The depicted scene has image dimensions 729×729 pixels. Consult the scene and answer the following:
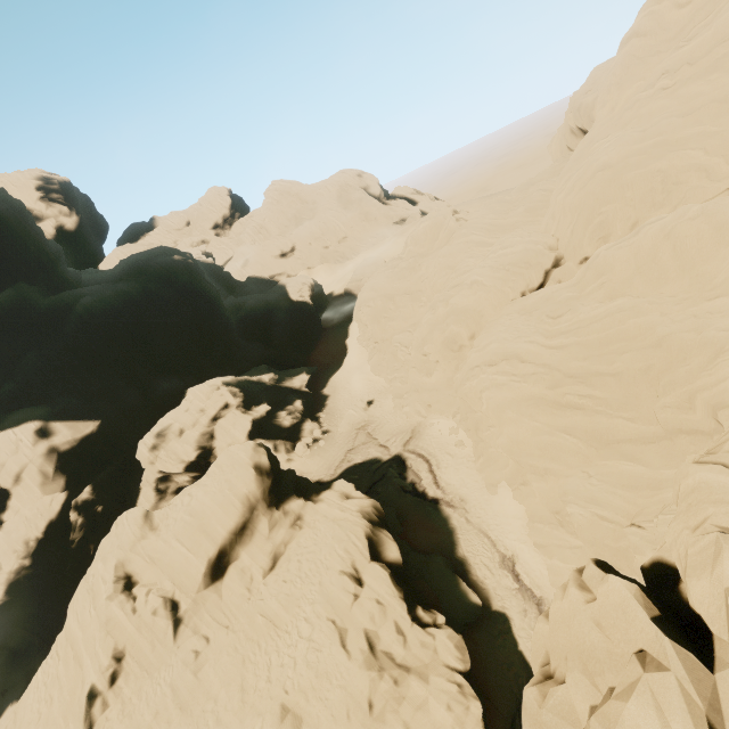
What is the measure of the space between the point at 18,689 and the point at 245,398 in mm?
32069

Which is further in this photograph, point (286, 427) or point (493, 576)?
point (286, 427)

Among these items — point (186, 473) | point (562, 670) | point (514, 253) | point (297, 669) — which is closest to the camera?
point (562, 670)

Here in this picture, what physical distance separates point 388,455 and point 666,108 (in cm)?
3315

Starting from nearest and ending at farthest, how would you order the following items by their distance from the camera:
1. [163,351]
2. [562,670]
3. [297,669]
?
[562,670]
[297,669]
[163,351]

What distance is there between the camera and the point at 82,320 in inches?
1868

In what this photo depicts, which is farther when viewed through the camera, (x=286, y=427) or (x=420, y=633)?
(x=286, y=427)

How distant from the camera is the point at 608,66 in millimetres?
35469

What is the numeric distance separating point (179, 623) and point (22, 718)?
9.86 m

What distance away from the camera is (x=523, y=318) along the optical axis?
2538 cm

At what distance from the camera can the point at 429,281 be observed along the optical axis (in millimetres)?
39594

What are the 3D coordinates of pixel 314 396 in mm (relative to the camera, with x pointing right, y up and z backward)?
(-7120, -4665, -52375)

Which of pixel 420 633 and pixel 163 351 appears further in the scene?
pixel 163 351

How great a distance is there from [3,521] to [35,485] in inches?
154

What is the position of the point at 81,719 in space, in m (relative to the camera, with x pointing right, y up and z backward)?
(-12.76, -16.00, -16.44)

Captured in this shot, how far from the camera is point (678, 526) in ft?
20.0

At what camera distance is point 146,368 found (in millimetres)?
49625

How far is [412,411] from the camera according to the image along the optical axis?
126ft

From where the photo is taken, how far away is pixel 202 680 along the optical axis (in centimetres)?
1722

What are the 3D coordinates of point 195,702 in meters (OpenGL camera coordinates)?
(-7.69, -15.35, -16.56)

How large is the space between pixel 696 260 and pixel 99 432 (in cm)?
5208

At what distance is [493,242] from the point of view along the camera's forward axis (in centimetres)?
3500

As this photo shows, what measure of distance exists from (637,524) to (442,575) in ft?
37.4
